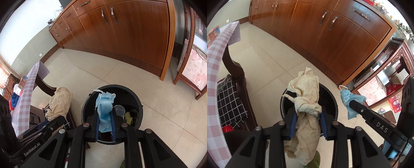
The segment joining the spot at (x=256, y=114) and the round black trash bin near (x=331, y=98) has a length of 18in.
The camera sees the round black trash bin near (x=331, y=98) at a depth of 14in.
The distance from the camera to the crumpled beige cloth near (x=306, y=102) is 4in.
